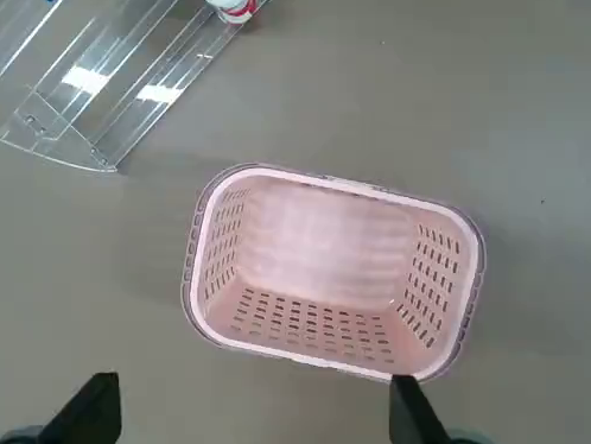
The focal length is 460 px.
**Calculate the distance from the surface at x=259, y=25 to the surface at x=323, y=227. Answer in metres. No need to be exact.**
0.28 meters

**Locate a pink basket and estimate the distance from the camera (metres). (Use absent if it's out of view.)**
x=332, y=272, 0.65 meters

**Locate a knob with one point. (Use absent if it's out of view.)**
absent

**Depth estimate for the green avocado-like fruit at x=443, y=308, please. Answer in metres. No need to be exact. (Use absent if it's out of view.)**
absent

